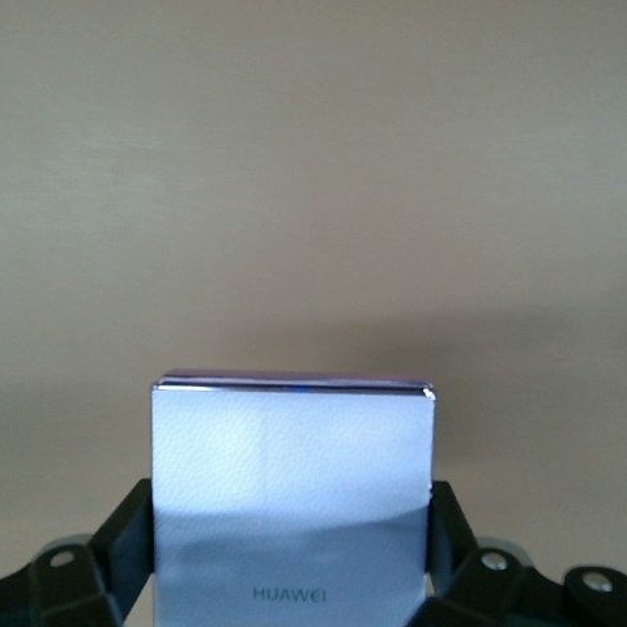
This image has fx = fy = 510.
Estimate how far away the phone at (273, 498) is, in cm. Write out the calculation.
True size ≈ 7.4 cm
Opposite edges: (153, 498), (429, 498)
Size in the image = 429 − 153 = 276 px
Distance from the camera = focal length × true size ÷ size in the image = 510 × 7.4 ÷ 276 = 13.7 cm
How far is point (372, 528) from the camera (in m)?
0.135
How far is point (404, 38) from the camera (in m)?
0.363
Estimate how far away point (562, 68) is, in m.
0.378
